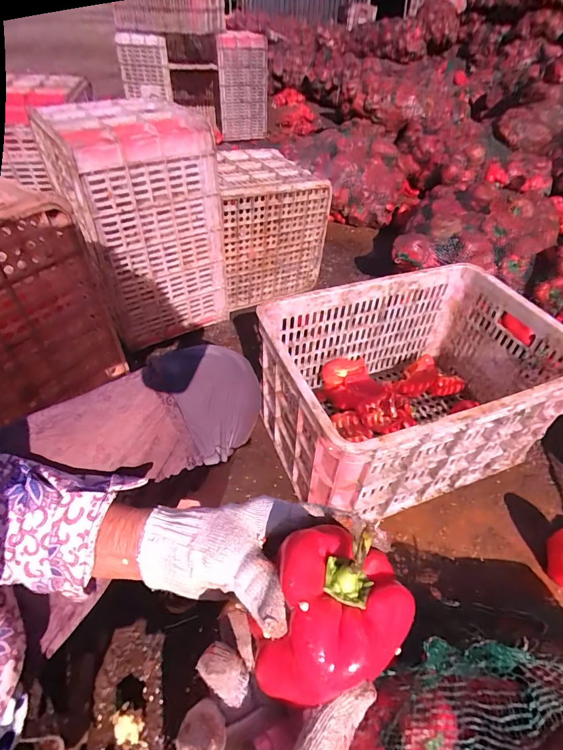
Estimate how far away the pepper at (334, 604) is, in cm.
22.8
